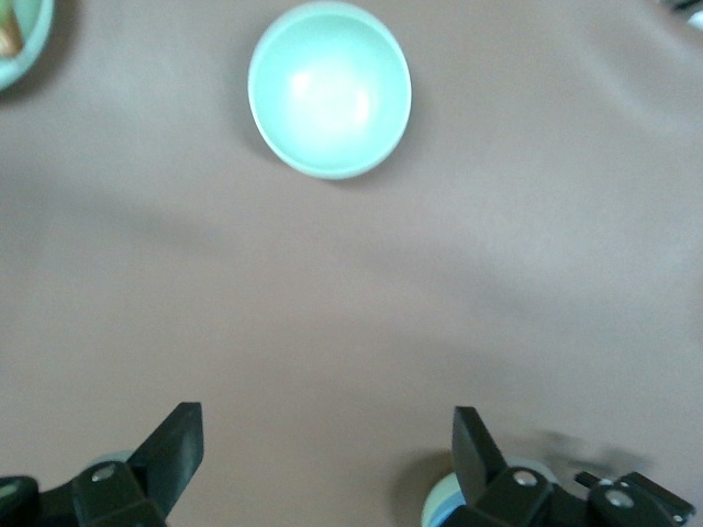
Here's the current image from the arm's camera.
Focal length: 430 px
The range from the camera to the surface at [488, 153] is 43.0 centimetres.
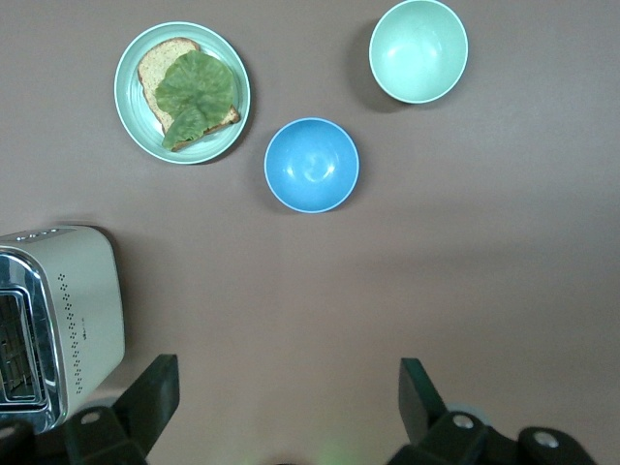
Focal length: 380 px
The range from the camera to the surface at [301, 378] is 65.7 centimetres.
